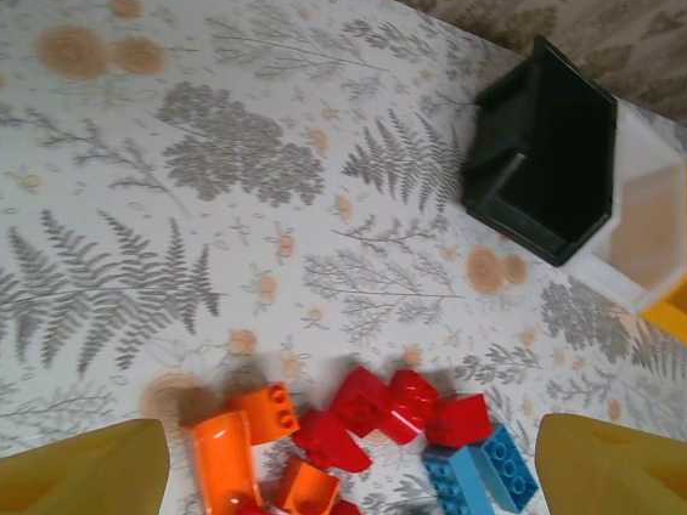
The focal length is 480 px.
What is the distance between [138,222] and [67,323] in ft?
0.24

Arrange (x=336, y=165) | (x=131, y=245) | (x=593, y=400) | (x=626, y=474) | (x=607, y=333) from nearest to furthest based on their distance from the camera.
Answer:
(x=626, y=474), (x=131, y=245), (x=336, y=165), (x=593, y=400), (x=607, y=333)

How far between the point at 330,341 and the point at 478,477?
0.15 meters

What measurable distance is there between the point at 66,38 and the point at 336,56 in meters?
0.21

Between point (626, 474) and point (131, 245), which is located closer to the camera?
point (626, 474)

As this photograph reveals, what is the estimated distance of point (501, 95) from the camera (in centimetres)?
46.0

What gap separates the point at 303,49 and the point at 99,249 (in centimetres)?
23.6

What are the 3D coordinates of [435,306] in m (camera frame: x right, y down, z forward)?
(0.079, 0.042, 0.405)

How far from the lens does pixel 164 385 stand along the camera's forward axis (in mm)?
289

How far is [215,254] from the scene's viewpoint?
1.063ft

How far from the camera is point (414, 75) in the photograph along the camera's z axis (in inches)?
18.08

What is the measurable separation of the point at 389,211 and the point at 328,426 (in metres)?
0.19

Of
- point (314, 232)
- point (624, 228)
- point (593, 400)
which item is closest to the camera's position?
point (314, 232)

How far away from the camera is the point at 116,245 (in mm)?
294

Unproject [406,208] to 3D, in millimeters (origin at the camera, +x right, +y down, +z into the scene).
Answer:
(55, -43, 415)

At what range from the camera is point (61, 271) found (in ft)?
0.91

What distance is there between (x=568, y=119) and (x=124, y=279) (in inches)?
16.65

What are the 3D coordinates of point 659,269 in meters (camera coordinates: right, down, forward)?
(0.329, 0.012, 0.488)

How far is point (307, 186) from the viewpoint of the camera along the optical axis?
0.37 meters

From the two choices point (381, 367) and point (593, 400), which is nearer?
point (381, 367)

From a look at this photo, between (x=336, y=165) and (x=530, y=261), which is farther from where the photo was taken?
(x=530, y=261)

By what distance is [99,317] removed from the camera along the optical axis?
0.28 meters

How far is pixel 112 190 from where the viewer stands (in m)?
0.30
